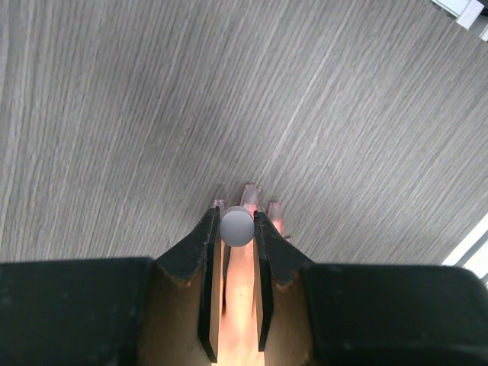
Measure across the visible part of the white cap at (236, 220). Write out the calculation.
Real size ≈ 1.7 cm
Endpoints: (236, 206), (236, 245)
Apparent size = 245 - 206 = 39 px
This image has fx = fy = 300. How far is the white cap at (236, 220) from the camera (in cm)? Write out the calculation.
Depth = focal length × real size / apparent size = 300 × 1.7 / 39 = 13.1 cm
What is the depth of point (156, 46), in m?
0.15
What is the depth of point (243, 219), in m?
0.12
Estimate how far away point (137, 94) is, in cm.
15.7
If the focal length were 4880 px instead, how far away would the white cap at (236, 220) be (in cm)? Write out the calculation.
Depth = focal length × real size / apparent size = 4880 × 1.7 / 39 = 212.7 cm
